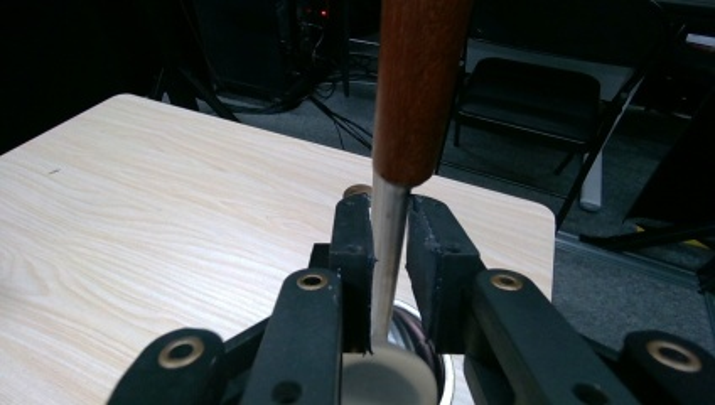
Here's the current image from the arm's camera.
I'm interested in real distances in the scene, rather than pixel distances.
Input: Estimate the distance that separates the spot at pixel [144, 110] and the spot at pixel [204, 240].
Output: 13.1 inches
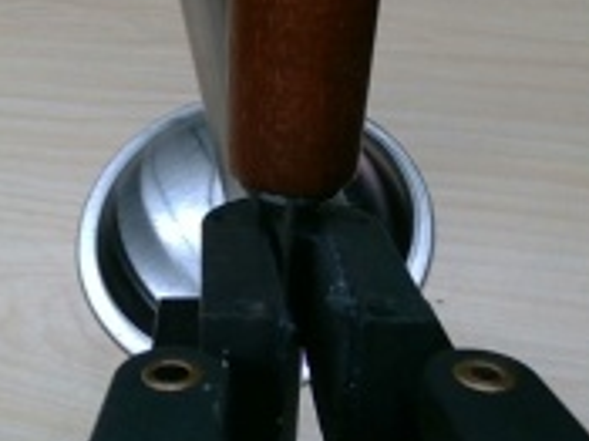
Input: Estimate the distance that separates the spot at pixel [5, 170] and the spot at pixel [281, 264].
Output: 10.6 inches
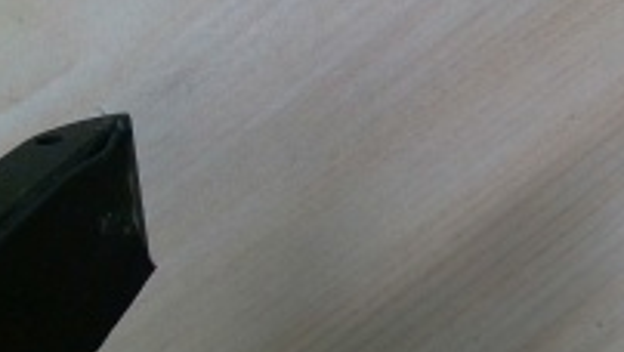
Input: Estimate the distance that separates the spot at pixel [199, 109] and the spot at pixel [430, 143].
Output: 1.8 inches
